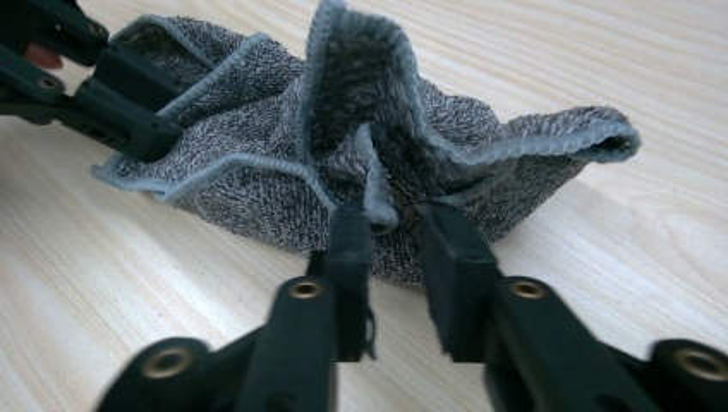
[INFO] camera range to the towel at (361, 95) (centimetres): 13.4
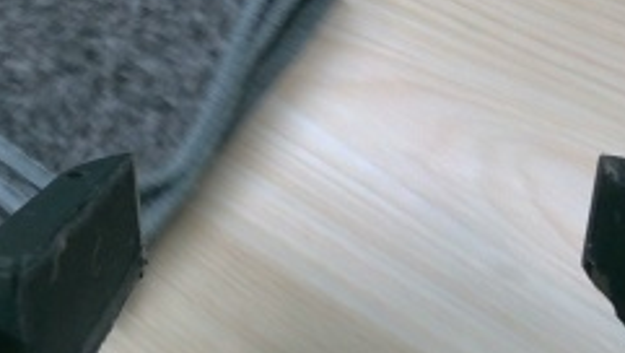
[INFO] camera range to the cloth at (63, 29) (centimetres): 17.5
